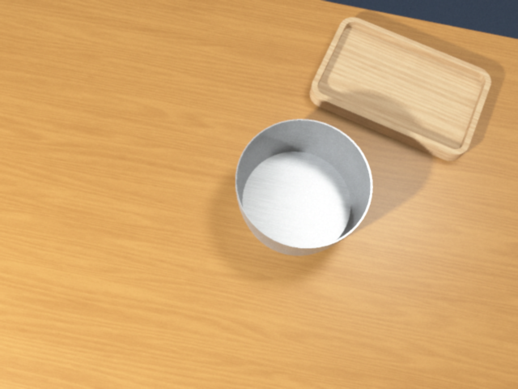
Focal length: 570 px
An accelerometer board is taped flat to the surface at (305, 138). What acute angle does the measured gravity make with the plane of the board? 8°.
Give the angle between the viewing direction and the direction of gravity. 20°.
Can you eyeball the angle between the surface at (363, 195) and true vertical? 6°.
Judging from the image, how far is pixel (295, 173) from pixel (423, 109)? 0.183 m.
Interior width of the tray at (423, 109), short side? 0.115 m.
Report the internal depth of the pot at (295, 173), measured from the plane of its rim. 0.067 m.
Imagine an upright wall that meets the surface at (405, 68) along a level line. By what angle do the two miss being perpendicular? 0°.
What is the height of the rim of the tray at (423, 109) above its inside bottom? 0.013 m.
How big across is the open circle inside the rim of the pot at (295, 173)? 0.142 m.
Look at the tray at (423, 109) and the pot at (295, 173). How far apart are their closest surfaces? 0.059 m.
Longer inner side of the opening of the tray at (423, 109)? 0.188 m.
